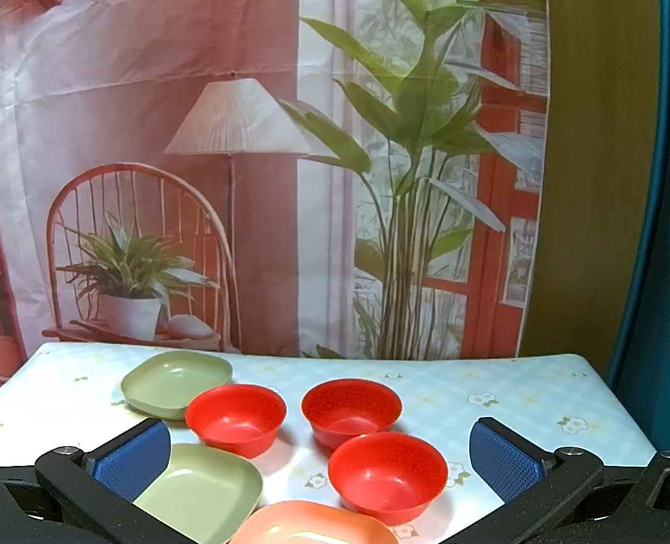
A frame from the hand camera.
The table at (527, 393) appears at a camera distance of 63.1cm.
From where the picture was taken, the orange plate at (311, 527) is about 38.2cm away.
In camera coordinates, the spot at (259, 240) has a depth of 77.4cm.
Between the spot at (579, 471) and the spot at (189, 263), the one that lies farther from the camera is the spot at (189, 263).
